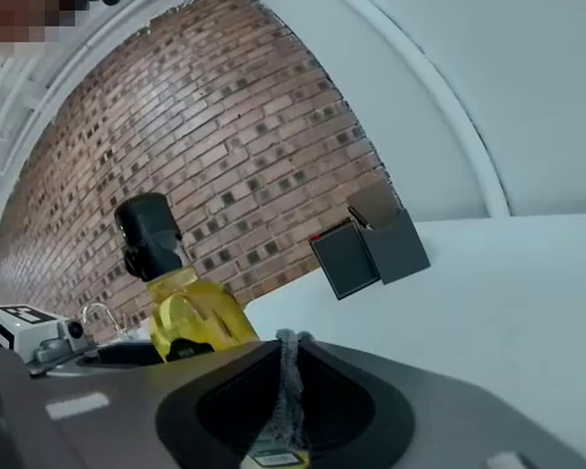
point x=303, y=247 camera range ... 695 mm
point x=460, y=306 depth from viewpoint ... 160 mm
point x=278, y=92 depth from viewpoint ... 672 mm
depth of point x=366, y=299 ... 284 mm
distance from camera to point x=211, y=167 ... 697 mm
distance point x=460, y=306 to point x=303, y=247 ... 552 mm
3D dist point x=366, y=299 to point x=372, y=120 ... 574 mm
